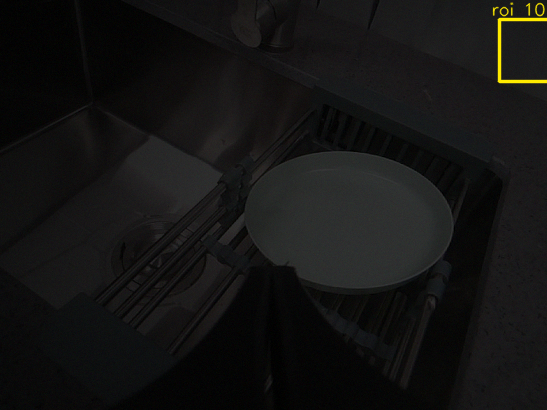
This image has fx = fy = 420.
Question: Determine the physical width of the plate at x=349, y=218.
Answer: About 17 cm.

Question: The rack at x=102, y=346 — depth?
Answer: About 20 cm.

